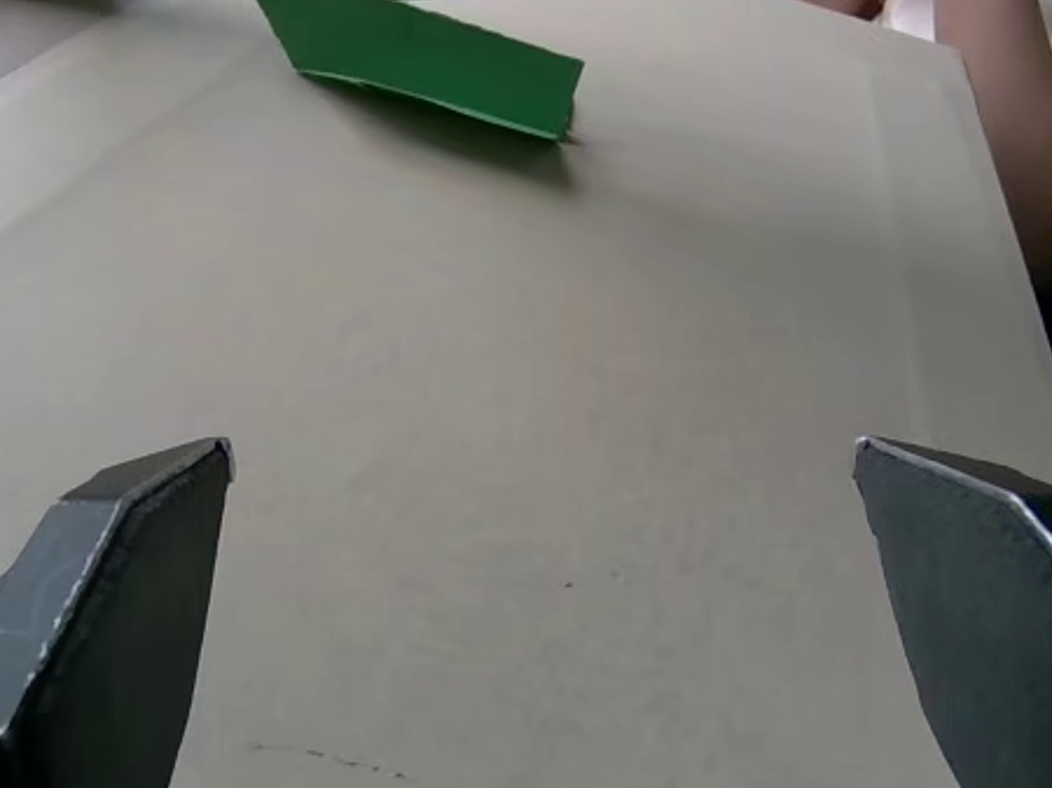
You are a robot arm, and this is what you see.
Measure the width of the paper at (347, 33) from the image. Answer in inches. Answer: 1.3 in
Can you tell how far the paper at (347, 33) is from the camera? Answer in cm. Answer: 35.2 cm
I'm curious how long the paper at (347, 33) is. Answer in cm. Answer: 12.7 cm
